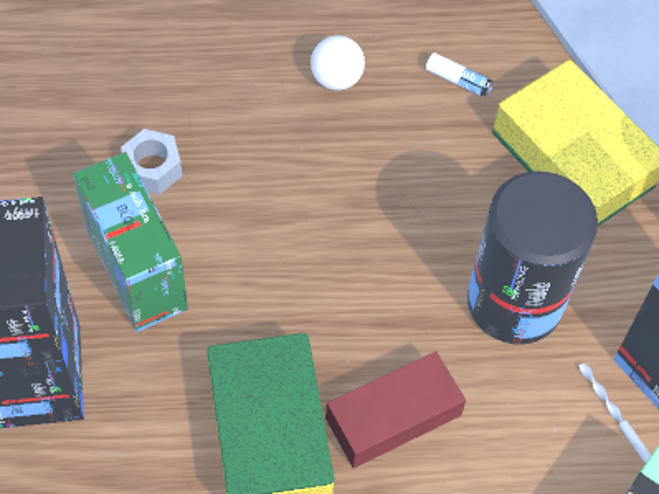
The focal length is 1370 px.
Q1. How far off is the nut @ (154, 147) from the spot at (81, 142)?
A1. 5.6 cm

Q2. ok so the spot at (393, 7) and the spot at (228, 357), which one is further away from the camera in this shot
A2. the spot at (393, 7)

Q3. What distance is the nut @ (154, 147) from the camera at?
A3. 98.3 cm

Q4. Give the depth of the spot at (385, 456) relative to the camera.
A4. 88.8 cm

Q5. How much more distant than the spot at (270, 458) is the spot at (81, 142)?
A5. 15.0 cm

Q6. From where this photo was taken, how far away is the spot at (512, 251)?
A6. 82.8 cm

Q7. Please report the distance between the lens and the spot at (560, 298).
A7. 87.6 cm

